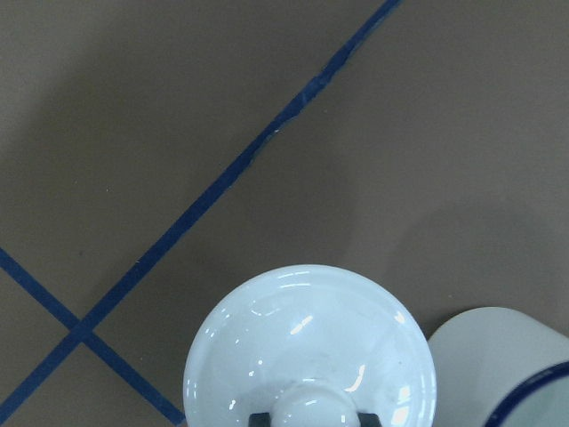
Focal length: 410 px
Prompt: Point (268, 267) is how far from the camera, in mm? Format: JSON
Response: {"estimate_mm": 273}

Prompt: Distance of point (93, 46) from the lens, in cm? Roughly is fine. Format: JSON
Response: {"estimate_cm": 26}

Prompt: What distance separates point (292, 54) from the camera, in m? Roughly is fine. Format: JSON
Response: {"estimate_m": 0.26}

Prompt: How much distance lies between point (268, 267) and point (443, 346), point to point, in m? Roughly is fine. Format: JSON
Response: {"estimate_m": 0.12}

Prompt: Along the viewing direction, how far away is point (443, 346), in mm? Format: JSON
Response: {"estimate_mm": 255}

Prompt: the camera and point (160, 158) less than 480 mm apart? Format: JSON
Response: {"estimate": true}

